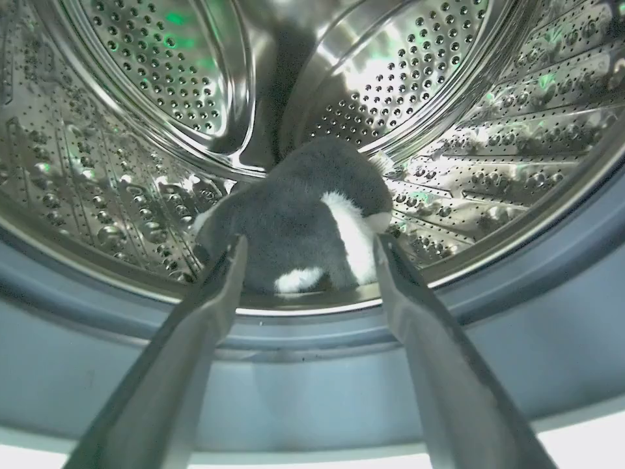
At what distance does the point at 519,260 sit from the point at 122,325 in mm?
225

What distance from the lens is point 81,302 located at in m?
0.182

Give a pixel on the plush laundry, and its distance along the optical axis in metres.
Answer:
(293,221), 0.270 metres

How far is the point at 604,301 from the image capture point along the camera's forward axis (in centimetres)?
11.7

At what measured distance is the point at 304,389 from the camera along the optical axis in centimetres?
18.7

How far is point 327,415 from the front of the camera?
0.566 feet

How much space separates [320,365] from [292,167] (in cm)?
17.3

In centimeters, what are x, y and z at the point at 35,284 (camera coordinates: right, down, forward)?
(-15.0, 2.7, 16.8)

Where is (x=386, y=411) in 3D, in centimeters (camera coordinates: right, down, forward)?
(3.8, 9.2, 16.6)

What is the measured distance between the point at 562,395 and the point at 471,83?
36.2 cm

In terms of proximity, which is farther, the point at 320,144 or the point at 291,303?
the point at 320,144

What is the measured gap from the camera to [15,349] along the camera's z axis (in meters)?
0.146

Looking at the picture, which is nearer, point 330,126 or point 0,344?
point 0,344

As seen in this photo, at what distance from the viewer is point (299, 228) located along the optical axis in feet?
0.884

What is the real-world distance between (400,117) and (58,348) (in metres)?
0.432

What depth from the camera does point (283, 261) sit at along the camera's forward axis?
0.847 ft

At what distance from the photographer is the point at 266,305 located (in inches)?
9.21

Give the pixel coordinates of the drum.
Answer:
[98,163]

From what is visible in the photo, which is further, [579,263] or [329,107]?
[329,107]
